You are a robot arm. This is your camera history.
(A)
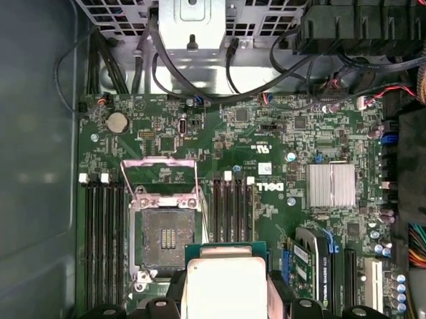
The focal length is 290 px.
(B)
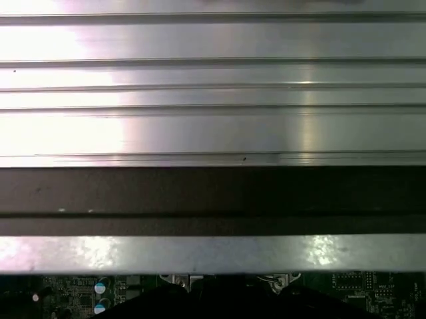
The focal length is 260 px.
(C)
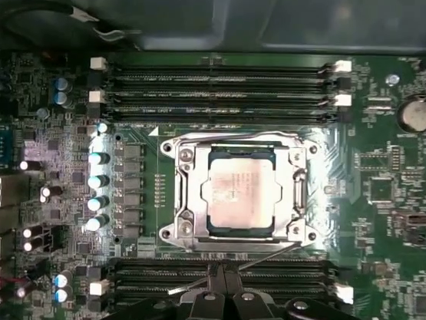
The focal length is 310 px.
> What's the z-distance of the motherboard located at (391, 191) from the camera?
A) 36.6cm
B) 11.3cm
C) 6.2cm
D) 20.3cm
D
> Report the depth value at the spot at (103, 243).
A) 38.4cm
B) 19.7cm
B
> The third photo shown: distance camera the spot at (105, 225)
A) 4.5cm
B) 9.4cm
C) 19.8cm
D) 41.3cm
C
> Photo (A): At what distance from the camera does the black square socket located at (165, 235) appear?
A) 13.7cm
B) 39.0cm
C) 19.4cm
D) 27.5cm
D
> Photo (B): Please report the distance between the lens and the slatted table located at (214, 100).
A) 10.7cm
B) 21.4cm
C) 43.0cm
B
